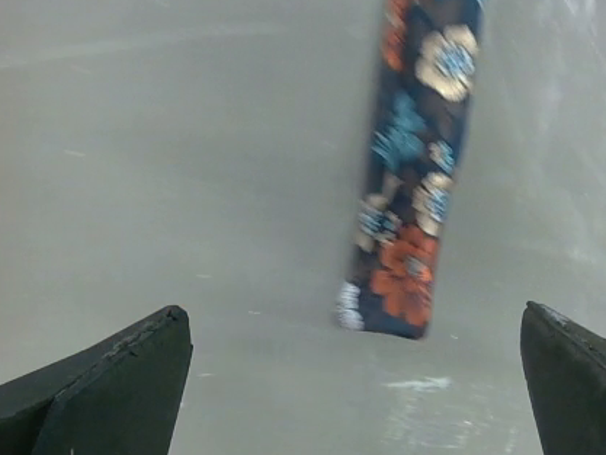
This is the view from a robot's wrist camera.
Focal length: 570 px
Operator: please estimate depth for the spot at <297, 381>
[A] 43.7 centimeters
[B] 14.7 centimeters
[C] 25.3 centimeters
Robot: C
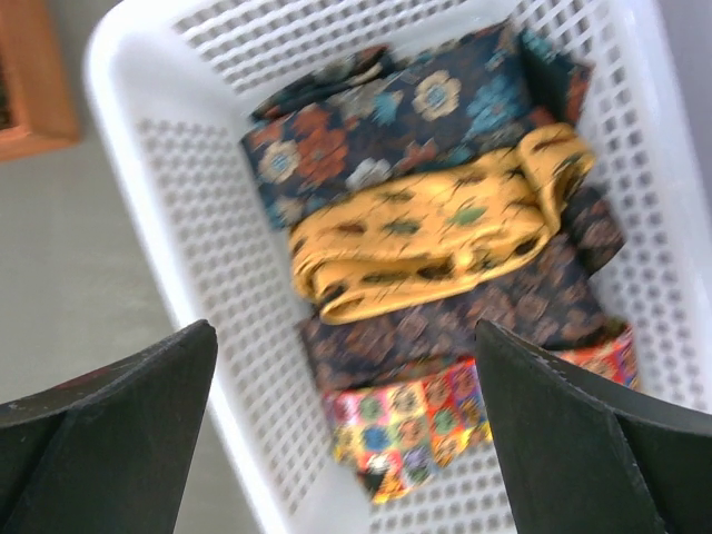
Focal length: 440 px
Operator: please estimate depth for the spot at <708, 137>
[A] 50.5 centimeters
[B] 28.6 centimeters
Robot: B
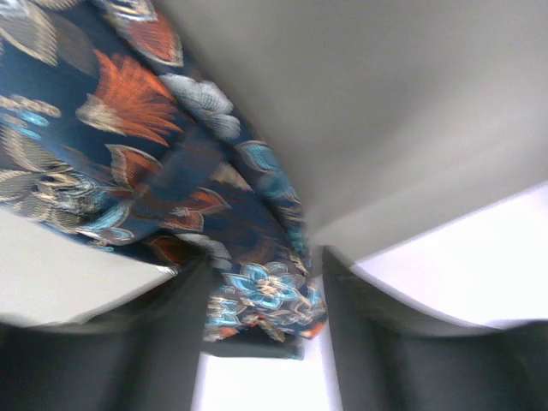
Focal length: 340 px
Operator: please estimate depth for the spot at <26, 285>
[A] 13.6 centimeters
[B] 6.2 centimeters
Robot: A
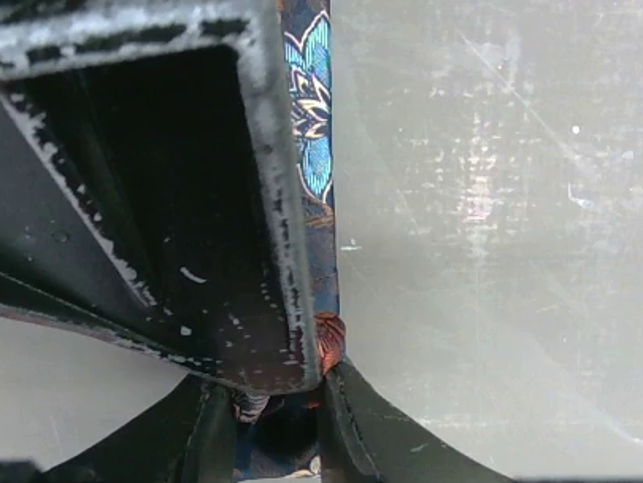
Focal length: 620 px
Operator: please estimate depth for the spot at <458, 193>
[A] 7.4 centimeters
[B] 15.3 centimeters
Robot: B
